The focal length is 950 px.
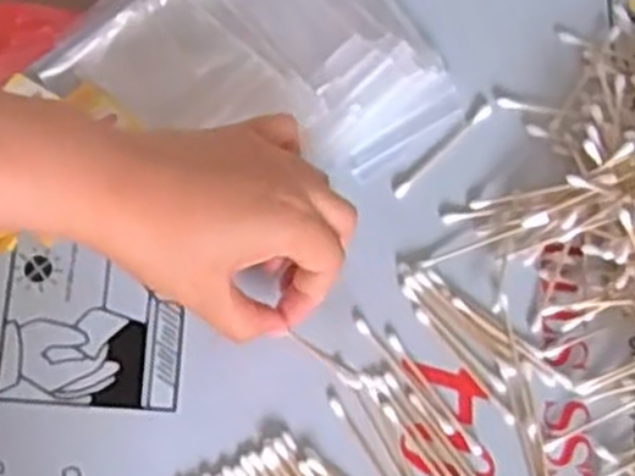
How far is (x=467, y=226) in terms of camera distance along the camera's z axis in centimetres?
49.9

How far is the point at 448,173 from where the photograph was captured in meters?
0.51

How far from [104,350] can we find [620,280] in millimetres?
256

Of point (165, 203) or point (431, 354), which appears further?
point (431, 354)

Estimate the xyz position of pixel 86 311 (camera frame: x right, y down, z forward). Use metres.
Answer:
(-0.116, 0.037, 0.469)

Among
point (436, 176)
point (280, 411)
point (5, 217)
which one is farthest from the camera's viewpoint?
point (436, 176)

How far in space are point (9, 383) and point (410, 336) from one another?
0.20 m

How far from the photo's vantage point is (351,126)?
0.50m

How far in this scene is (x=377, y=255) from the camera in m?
0.49

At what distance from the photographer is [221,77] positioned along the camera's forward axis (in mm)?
497

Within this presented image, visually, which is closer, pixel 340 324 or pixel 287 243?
pixel 287 243

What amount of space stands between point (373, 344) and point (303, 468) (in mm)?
71

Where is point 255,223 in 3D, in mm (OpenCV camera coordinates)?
(-26, -6, 400)

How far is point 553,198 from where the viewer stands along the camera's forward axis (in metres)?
0.49

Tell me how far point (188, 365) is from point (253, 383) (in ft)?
0.11

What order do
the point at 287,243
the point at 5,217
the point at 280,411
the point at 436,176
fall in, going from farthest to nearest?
the point at 436,176 > the point at 280,411 > the point at 287,243 > the point at 5,217

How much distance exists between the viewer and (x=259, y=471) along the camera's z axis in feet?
1.45

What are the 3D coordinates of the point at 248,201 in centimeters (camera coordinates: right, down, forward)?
(-2.9, -1.5, 39.9)

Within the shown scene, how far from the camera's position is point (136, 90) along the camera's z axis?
0.49 m

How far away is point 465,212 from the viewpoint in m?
0.50

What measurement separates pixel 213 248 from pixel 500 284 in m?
0.16

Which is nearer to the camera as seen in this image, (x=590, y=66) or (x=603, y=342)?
(x=603, y=342)

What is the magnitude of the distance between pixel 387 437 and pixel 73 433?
0.498ft
